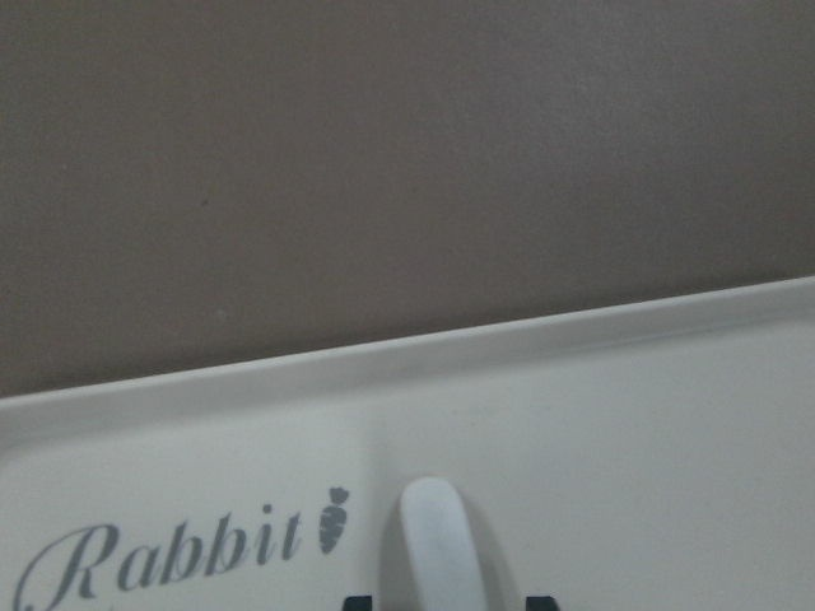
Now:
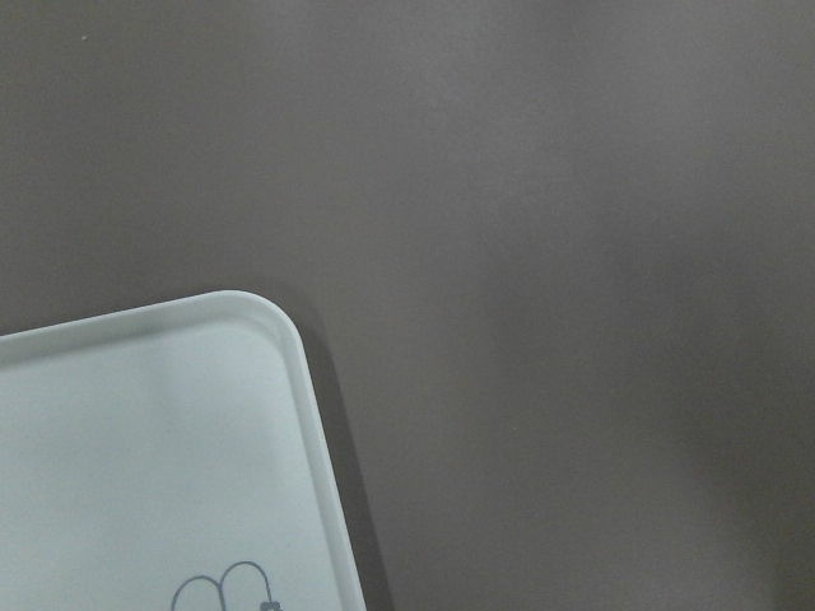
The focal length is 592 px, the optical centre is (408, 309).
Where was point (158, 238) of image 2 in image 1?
[698, 198]
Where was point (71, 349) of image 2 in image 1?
[614, 345]
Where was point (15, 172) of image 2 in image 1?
[504, 94]
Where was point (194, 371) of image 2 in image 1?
[780, 391]
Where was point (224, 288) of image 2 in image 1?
[795, 274]
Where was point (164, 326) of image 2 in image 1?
[735, 322]
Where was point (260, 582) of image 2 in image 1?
out of view
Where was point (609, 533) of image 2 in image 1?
out of view
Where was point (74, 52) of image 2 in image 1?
out of view
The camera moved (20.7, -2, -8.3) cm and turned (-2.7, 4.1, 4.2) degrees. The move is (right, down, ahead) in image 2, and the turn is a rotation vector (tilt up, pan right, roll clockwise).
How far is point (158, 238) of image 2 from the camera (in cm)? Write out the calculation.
Match in image 1: (698, 198)
Lens distortion: small
Without the rotation = (698, 198) rotated by (2.7, -4.1, -4.2) degrees = (640, 154)
Disparity in x = 640 - 158 = 482 px
Pixels from centre = 640 - 408 = 232 px
Depth = (focal length × move right - pixels from centre × move ahead) / disparity = (592 × 20.7 - 232 × (-8.3)) / 482 = (12254.4 - (-1925.6)) / 482 = 14180 / 482 = 29.4 cm
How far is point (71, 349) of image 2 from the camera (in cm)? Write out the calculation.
Match in image 1: (614, 345)
Lens distortion: small
Without the rotation = (614, 345) rotated by (2.7, -4.1, -4.2) degrees = (568, 303)
Disparity in x = 568 - 71 = 497 px
Pixels from centre = 568 - 408 = 160 px
Depth = (focal length × move right - pixels from centre × move ahead) / disparity = (592 × 20.7 - 160 × (-8.3)) / 497 = (12254.4 - (-1328)) / 497 = 13582.4 / 497 = 27.3 cm
